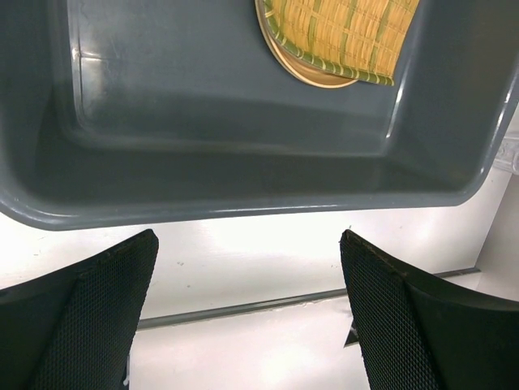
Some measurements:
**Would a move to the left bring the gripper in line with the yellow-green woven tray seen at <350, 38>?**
No.

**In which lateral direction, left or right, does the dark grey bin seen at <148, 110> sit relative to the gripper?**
Left.

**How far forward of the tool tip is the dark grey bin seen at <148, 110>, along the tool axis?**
20.8 centimeters.

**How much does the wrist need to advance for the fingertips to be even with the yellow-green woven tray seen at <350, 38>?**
30.3 centimeters.

